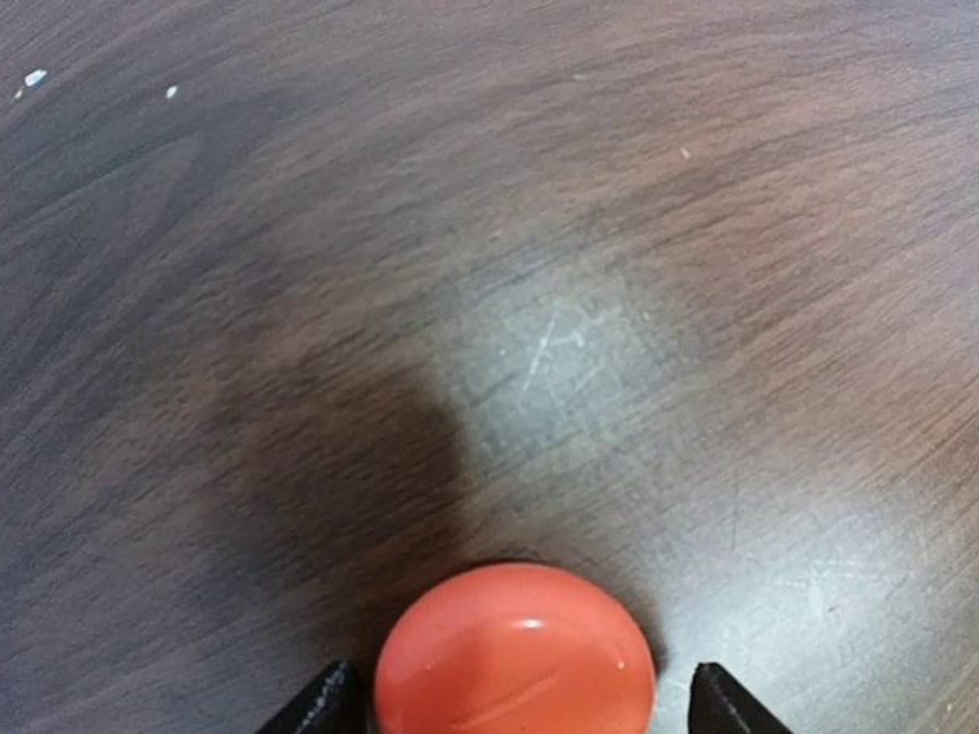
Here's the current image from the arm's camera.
[request] Please give the three-axis offset from the jaws to the charging case @ (515, 674). Use a full sentence.
[reply] The fingertips will meet the charging case @ (515, 674) after a gripper-frame move of 0.2 cm to the left, 1.4 cm up and 0.6 cm back.
